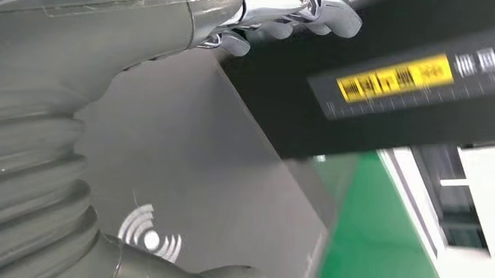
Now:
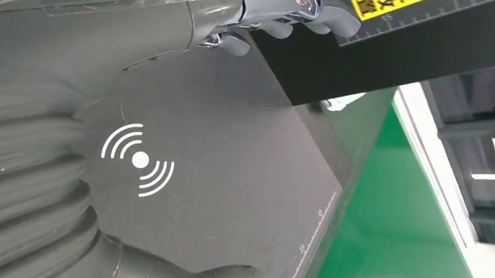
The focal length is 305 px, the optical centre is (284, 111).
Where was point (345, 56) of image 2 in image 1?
[331, 127]
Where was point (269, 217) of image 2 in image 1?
[264, 268]
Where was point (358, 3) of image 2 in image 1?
[342, 85]
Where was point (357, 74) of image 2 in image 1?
[341, 139]
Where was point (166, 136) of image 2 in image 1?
[172, 212]
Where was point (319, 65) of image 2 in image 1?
[306, 129]
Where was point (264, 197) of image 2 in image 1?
[259, 251]
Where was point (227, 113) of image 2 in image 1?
[224, 178]
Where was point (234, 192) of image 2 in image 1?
[232, 251]
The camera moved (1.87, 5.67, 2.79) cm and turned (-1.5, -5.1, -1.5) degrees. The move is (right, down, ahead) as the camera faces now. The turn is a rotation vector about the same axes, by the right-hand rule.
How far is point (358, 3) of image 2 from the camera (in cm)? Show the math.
In image 1: (342, 85)
Lens distortion: small
With the camera's turn undone = (342, 85) rotated by (1.5, 5.1, 1.5) degrees = (372, 78)
Parallax in y = 78 - 3 = 75 px
Pixels from centre = 78 - 111 = -33 px
Depth = (focal length * move down - pixels from centre * move ahead) / parallax = (305 * 5.67 - (-33) * 2.79) / 75 = (1729.35 - (-92.07)) / 75 = 1821.42 / 75 = 24.3 cm
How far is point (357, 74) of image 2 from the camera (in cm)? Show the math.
In image 1: (341, 139)
Lens distortion: small
With the camera's turn undone = (341, 139) rotated by (1.5, 5.1, 1.5) degrees = (369, 133)
Parallax in y = 133 - 74 = 59 px
Pixels from centre = 133 - 111 = 22 px
Depth = (focal length * move down - pixels from centre * move ahead) / parallax = (305 * 5.67 - 22 * 2.79) / 59 = (1729.35 - 61.38) / 59 = 1667.97 / 59 = 28.3 cm
